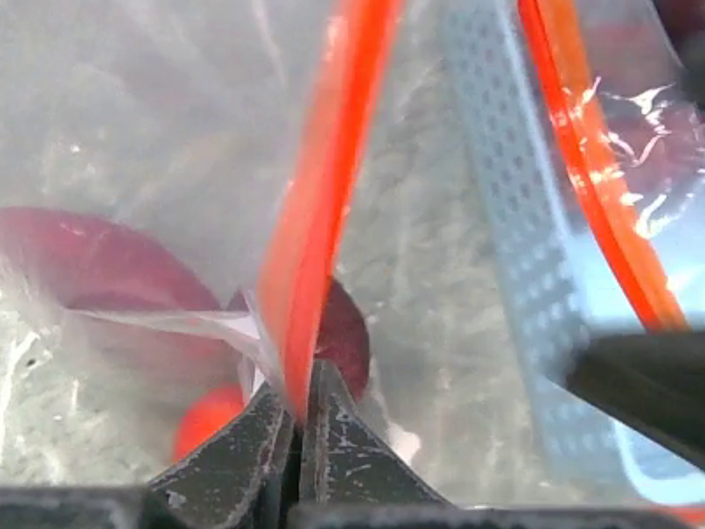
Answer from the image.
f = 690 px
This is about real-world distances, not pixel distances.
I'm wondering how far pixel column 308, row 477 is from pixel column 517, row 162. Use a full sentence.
distance from pixel column 517, row 162 to pixel column 308, row 477 is roughly 26 centimetres
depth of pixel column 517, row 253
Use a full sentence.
Pixel column 517, row 253 appears at a camera distance of 34 centimetres.
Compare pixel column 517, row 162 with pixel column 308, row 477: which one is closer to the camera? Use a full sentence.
Looking at pixel column 517, row 162 and pixel column 308, row 477, what sits nearer the lens is pixel column 308, row 477.
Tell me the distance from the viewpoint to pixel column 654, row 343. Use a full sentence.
Pixel column 654, row 343 appears at a camera distance of 10 centimetres.
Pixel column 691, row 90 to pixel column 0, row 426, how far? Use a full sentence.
distance from pixel column 691, row 90 to pixel column 0, row 426 is roughly 29 centimetres
